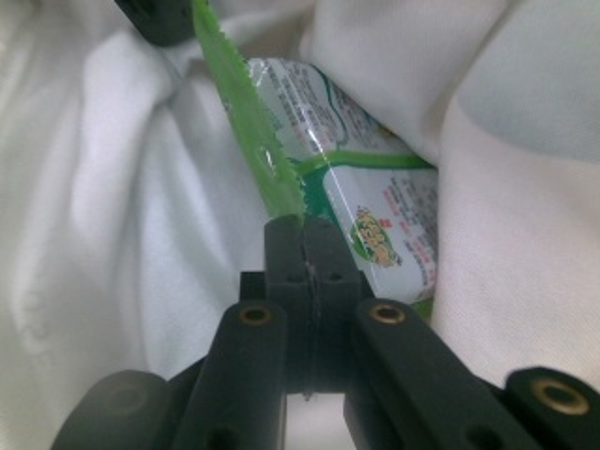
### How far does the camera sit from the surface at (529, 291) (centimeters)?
12.8 cm

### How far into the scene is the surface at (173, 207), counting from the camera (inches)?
6.1 in

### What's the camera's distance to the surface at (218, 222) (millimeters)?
161 mm

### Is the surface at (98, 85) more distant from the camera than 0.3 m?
nope

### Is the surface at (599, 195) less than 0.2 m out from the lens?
yep

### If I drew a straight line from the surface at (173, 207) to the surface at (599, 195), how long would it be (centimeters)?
13.7 cm

